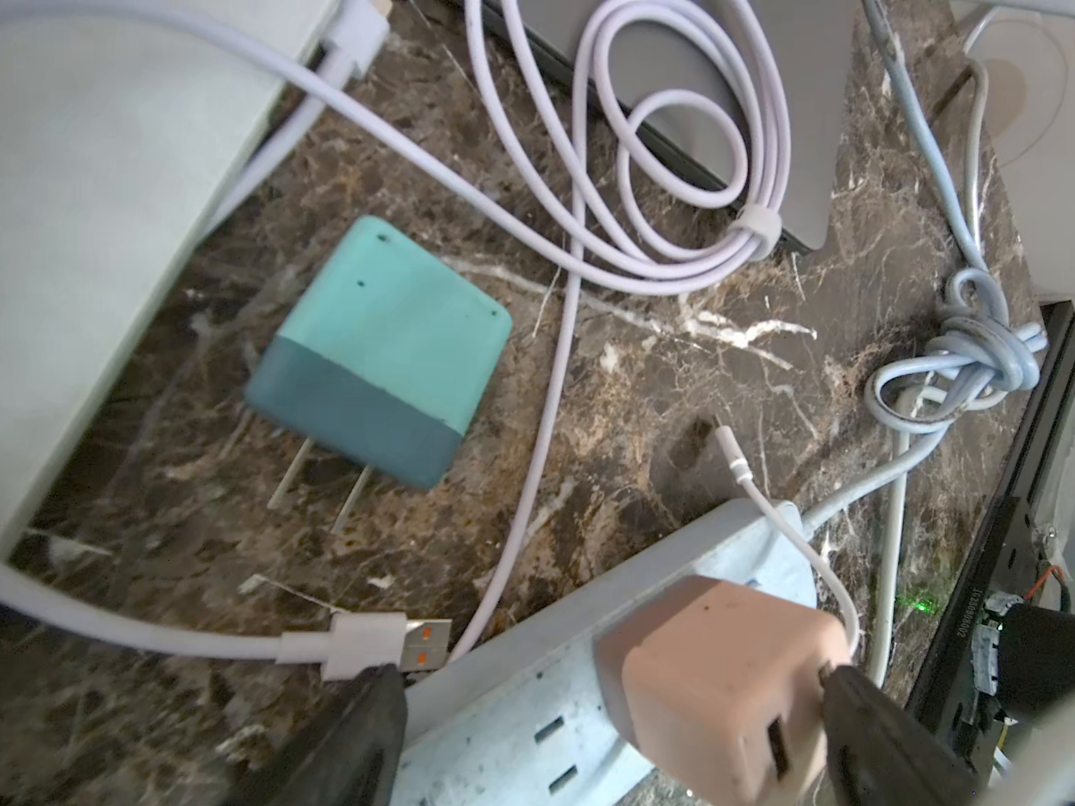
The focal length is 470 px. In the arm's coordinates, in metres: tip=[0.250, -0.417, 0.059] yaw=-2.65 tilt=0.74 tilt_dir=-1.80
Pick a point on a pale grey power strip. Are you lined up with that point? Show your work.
Pale grey power strip: pixel (516, 756)
Spot straight below the gripper: (553, 646)
Gap right in the image ≈ -0.010 m
Gap up in the image ≈ -0.021 m
Image right, in the arm's axes = (cos(yaw), sin(yaw)) = (cos(-2.65), sin(-2.65)) = (-0.882, -0.472)
Image up, in the arm's axes = (-sin(yaw), cos(yaw)) = (0.472, -0.882)
Move = gap right * image right + gap up * image up = -0.010 * (-0.882, -0.472) + (-0.021) * (0.472, -0.882) = (-0.001, 0.023) m
Goal = tip + move = (0.250, -0.417) + (-0.001, 0.023) = (0.249, -0.394) m
Distance to move = sqrt((-0.001)^2 + 0.023^2) = 0.023 m
Lined up (within 0.02 m)? 0.023 >= 0.02, so no
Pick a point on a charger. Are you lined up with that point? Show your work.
Charger: pixel (713, 663)
Spot straight below the gripper: (553, 646)
Gap right in the image ≈ 0.024 m
Gap up in the image ≈ 0.002 m
Image right, in the arm's axes = (cos(yaw), sin(yaw)) = (cos(-2.65), sin(-2.65)) = (-0.882, -0.472)
Image up, in the arm's axes = (-sin(yaw), cos(yaw)) = (0.472, -0.882)
Move = gap right * image right + gap up * image up = 0.024 * (-0.882, -0.472) + 0.002 * (0.472, -0.882) = (-0.020, -0.013) m
Goal = tip + move = (0.250, -0.417) + (-0.020, -0.013) = (0.230, -0.430) m
Distance to move = sqrt((-0.020)^2 + (-0.013)^2) = 0.024 m
Lined up (within 0.02 m)? 0.024 >= 0.02, so no
